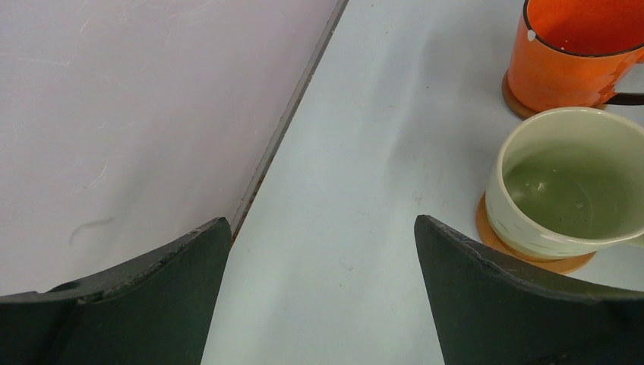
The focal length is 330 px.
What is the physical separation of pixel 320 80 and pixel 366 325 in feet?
0.91

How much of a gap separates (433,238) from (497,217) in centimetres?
13.4

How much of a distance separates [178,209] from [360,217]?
18.6 centimetres

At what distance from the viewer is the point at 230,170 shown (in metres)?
0.38

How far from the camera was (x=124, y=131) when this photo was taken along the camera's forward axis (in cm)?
27.1

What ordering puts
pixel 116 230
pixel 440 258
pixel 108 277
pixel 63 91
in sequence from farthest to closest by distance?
1. pixel 116 230
2. pixel 63 91
3. pixel 440 258
4. pixel 108 277

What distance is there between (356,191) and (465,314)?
238mm

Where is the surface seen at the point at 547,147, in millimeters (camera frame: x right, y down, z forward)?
(167, -27, 242)

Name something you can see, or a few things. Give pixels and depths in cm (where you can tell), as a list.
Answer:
- pale green cup [569,182]: 25.8 cm
- orange cup [577,53]

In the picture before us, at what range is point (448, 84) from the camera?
345 millimetres

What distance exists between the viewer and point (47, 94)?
0.22 metres

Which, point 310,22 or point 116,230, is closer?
point 116,230

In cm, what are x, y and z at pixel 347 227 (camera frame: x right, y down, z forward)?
(2.3, 4.3, 32.1)

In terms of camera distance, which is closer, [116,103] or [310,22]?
[116,103]

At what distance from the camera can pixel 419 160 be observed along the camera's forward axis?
1.061 ft

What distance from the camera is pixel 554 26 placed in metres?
0.28

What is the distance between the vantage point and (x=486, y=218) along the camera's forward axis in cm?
27.7

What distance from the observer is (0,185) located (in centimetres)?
21.1
